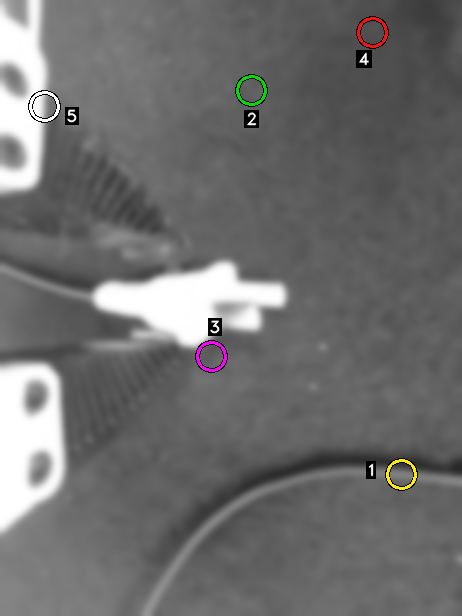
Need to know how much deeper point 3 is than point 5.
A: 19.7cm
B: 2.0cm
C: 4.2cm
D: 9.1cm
C
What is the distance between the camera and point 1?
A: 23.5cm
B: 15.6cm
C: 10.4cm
C
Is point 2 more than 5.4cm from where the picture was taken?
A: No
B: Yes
B
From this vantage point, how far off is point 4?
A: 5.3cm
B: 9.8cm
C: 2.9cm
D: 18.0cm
B
